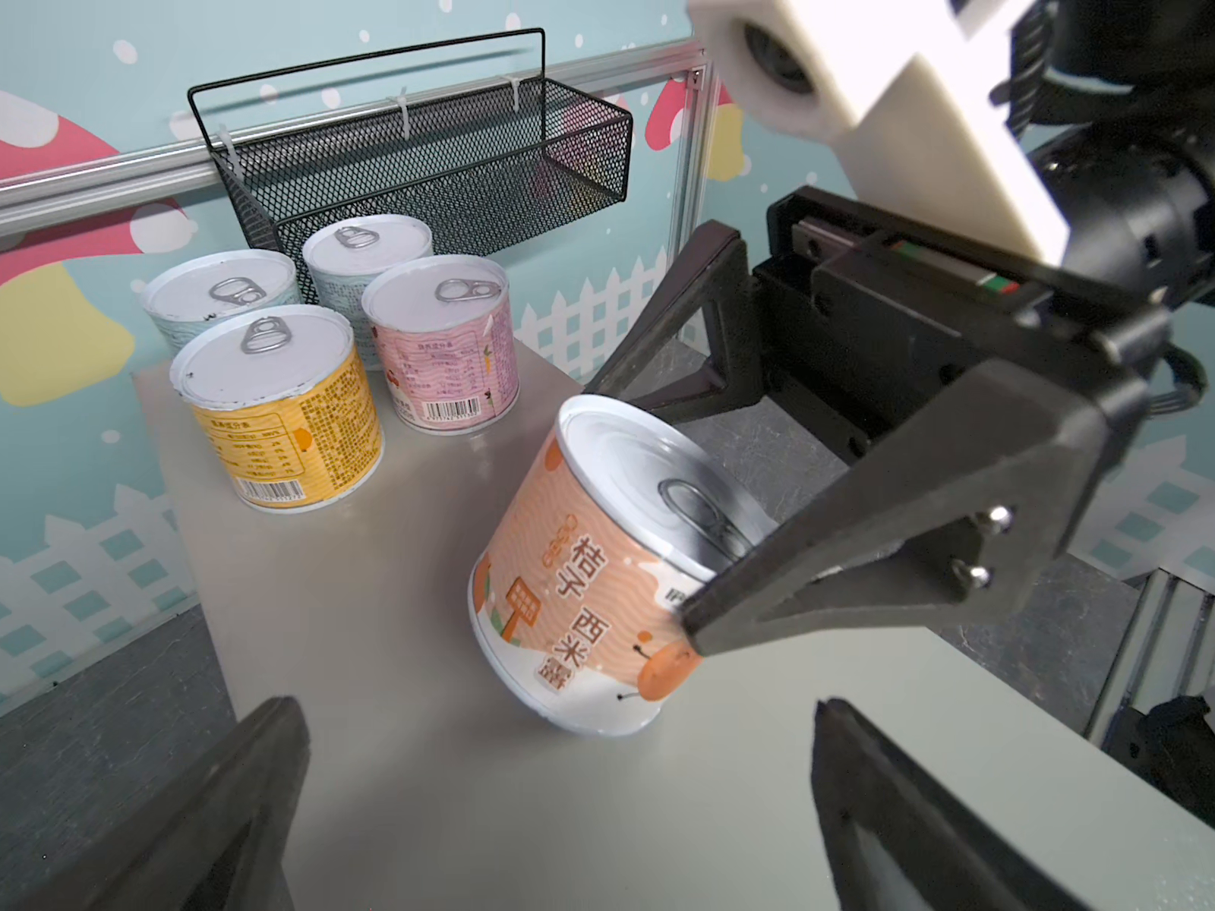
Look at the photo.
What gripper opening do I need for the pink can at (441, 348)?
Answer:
6.8 centimetres
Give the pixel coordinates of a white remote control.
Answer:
Can't see any white remote control
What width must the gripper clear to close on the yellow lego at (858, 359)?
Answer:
Not visible
